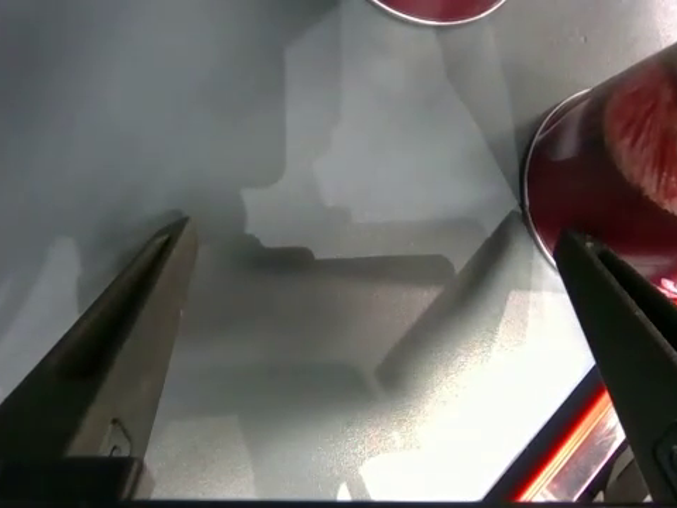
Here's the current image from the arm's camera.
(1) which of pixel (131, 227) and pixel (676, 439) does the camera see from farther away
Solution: pixel (131, 227)
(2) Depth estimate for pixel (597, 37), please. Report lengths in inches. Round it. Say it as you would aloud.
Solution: six inches
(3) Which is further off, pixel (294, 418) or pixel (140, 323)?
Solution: pixel (294, 418)
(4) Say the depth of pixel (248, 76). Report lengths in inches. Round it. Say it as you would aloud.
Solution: five inches
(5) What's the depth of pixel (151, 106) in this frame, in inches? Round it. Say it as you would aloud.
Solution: five inches
